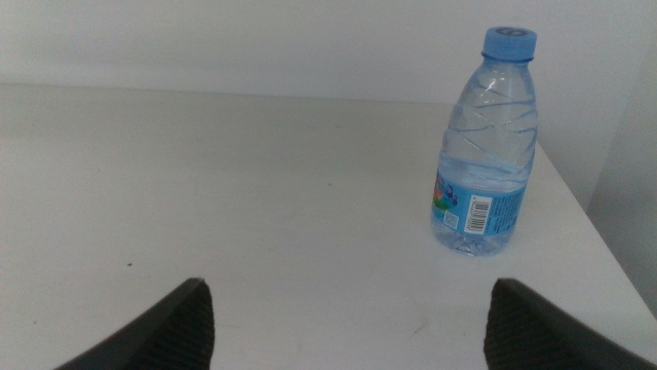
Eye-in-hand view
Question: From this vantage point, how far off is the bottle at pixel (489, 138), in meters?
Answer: 0.316 meters.

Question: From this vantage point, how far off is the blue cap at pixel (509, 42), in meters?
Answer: 0.289 meters.

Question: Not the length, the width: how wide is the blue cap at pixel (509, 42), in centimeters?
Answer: 3.0 centimeters.

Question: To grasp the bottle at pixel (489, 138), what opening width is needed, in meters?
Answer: 0.060 meters.

